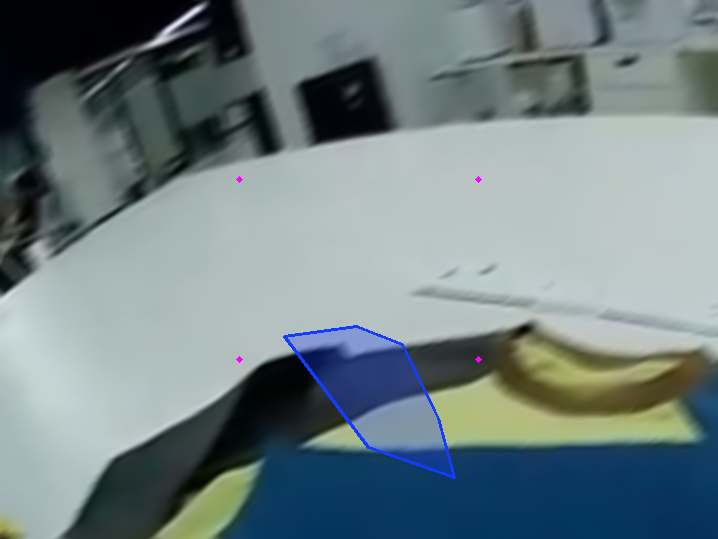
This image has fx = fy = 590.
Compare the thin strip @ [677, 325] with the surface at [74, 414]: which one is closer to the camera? It's the thin strip @ [677, 325].
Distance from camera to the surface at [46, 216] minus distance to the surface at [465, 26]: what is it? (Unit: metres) 3.07 m behind.
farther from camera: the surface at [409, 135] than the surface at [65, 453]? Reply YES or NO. YES
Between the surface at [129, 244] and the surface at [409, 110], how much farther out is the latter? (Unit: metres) by 1.56 m
